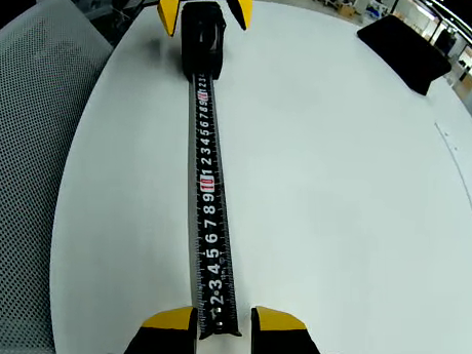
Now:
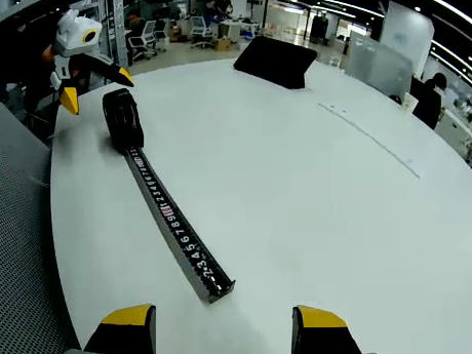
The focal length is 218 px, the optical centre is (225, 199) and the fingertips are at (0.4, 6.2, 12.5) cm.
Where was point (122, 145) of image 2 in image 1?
[191, 69]
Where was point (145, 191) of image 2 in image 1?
[193, 141]
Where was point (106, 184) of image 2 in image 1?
[151, 114]
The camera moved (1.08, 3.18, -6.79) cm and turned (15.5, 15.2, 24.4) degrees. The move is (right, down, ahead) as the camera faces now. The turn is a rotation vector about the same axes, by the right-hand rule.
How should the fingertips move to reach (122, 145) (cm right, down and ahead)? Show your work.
Match in image 1: (191, 69)
Lens distortion: too large to triangulate
Depth by eye ≈ 28.8 cm
Right of the camera ≈ -15.1 cm
Down from the camera ≈ -8.0 cm
Offset = (right, down, depth) - fingertips = (-15.1, -8.0, 28.8) - (0.4, 6.2, 12.5) = (-15.5, -14.2, 16.3) cm
Between the fingers? no
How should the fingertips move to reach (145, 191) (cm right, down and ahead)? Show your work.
Match in image 1: (193, 141)
Lens distortion: small
With the camera's turn undone = (193, 141) rotated by (-15.5, -15.2, -24.4) degrees = (123, 230)
Shift in y = 230 - 191 = 39 px
Pixels from centre = 230 - 199 = 31 px
Depth = (focal length · move down - pixels from centre · move ahead) / shift = (218 · 3.18 - 31 · (-6.79)) / 39 = (693.24 - (-210.49)) / 39 = 903.73 / 39 = 23.2 cm
Right of the camera ≈ -9.0 cm
Down from the camera ≈ -0.9 cm
Offset = (right, down, depth) - fingertips = (-9.0, -0.9, 23.2) - (0.4, 6.2, 12.5) = (-9.4, -7.1, 10.7) cm
Between the fingers? no
